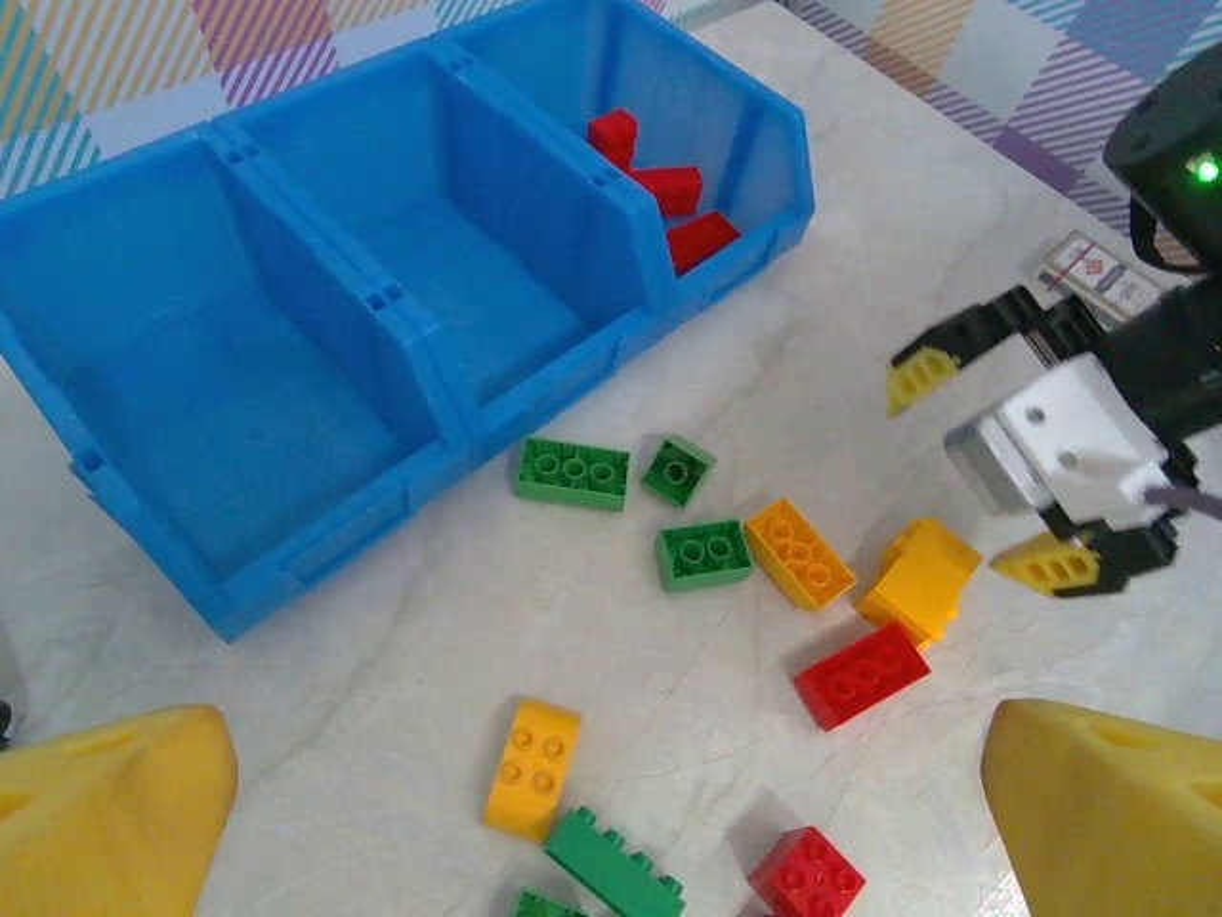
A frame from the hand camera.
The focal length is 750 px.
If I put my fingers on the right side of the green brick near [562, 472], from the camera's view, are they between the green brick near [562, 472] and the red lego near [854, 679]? yes
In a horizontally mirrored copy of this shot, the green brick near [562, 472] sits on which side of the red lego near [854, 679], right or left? right
